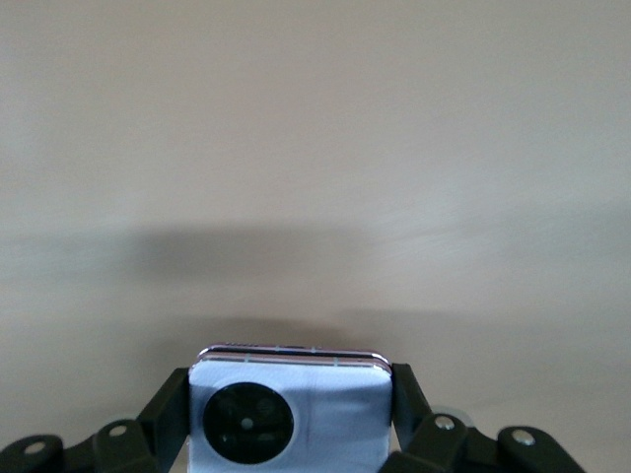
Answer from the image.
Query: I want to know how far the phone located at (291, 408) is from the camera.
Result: Maybe 13.5 cm.
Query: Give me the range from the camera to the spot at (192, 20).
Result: That's 22.9 cm.
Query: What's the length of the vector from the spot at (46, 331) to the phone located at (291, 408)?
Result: My estimate is 17.8 cm.
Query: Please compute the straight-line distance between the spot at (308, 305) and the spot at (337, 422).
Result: About 9.1 cm apart.
